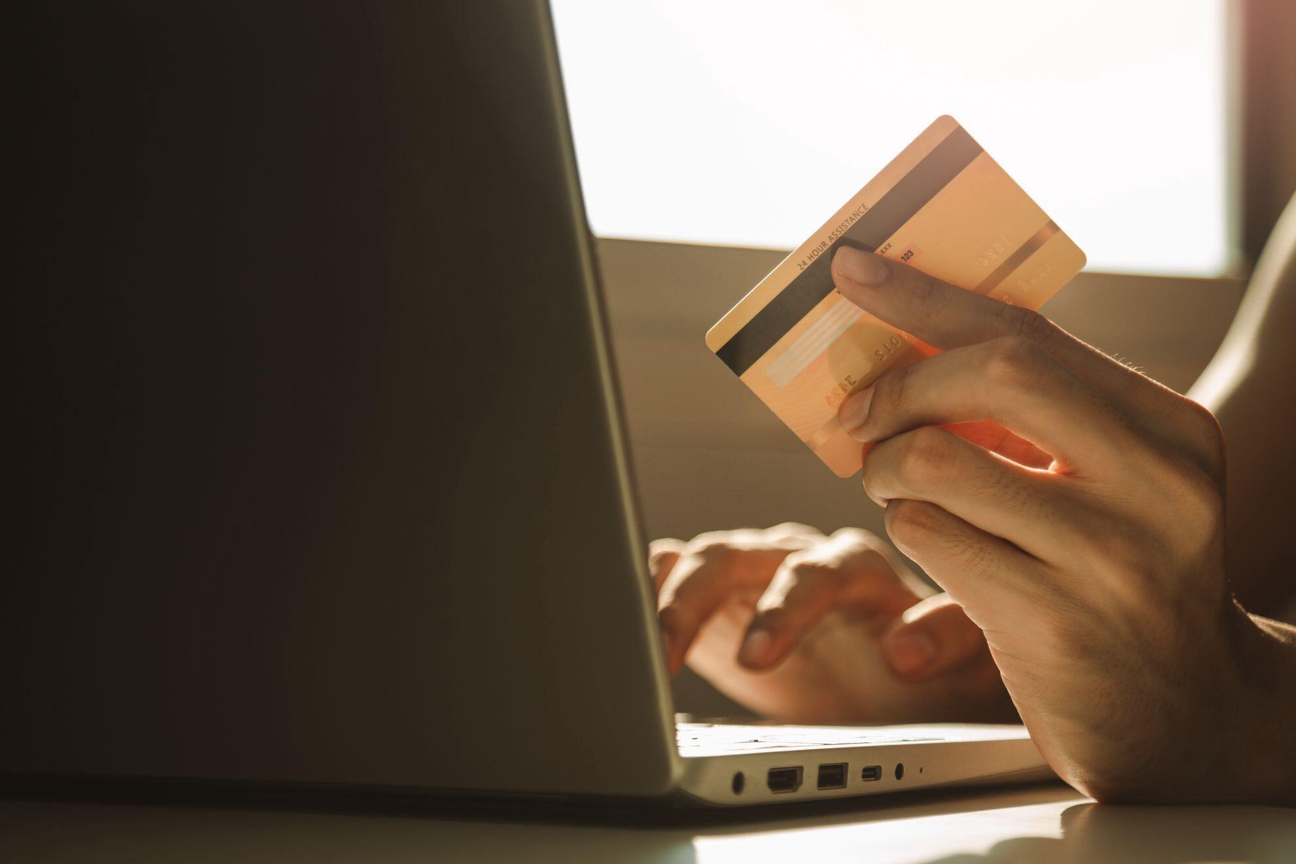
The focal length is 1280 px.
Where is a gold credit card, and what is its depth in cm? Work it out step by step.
Position in the image: (906, 228)
Edges: (753, 389), (1012, 182)
Size in pixels = sqrt((1012 - 753)^2 + (389 - 182)^2) = 332 px
Physical size ≈ 8.0 cm
Depth = focal length * physical size / size in pixels = 1280 * 8.0 / 332 = 30.8 cm
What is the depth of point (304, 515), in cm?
23.3
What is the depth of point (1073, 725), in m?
0.294
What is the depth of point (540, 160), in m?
0.224
